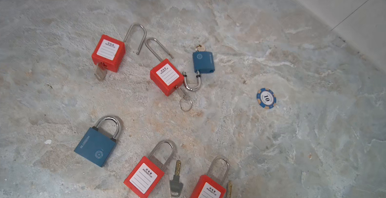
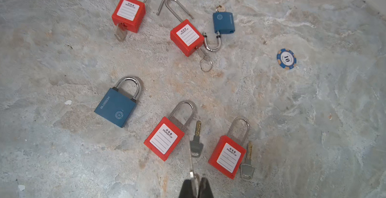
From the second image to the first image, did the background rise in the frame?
no
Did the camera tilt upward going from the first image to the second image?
no
